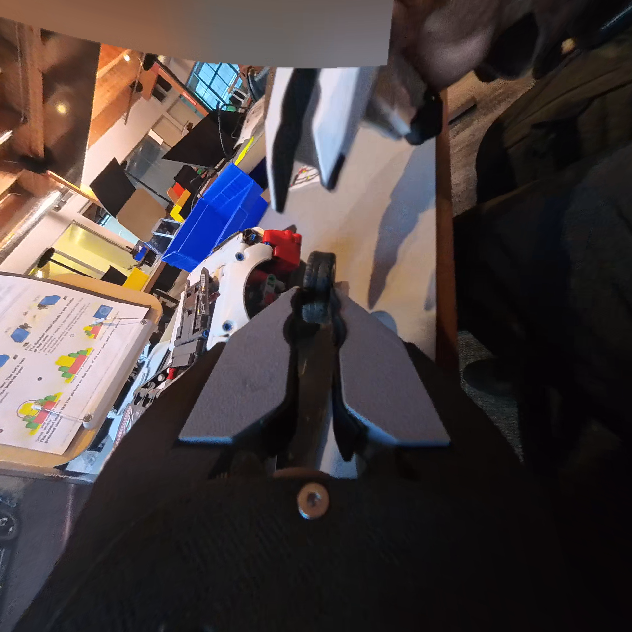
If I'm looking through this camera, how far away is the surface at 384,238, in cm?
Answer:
I'd say 22.5 cm.
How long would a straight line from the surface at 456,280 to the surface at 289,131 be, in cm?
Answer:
Approximately 22.4 cm.
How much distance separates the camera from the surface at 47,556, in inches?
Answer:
That's 13.8 in.
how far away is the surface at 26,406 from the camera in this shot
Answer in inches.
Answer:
Looks like 17.5 in.
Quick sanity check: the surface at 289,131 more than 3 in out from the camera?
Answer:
yes
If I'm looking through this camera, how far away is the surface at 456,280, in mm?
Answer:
About 287 mm from the camera.
